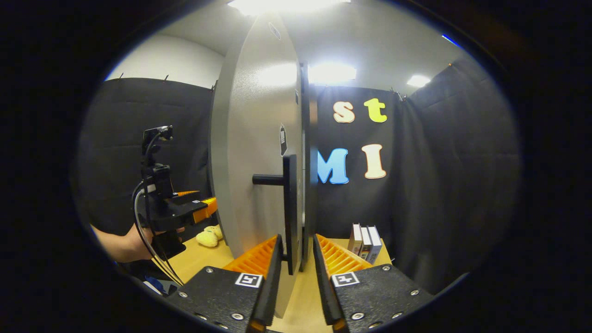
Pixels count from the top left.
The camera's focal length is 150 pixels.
1. So how far is the surface at (397, 226) from the surface at (352, 129)? Use inches.
About 34.1 inches
2. What's the camera depth reading for the surface at (248, 106)? Use inches.
About 4.5 inches
3. how far away is the surface at (273, 124) from the surface at (378, 194)
Use inches.
About 38.0 inches
4. Can you tell if the surface at (397, 226) is closer to the camera than the surface at (359, 90)?
Yes
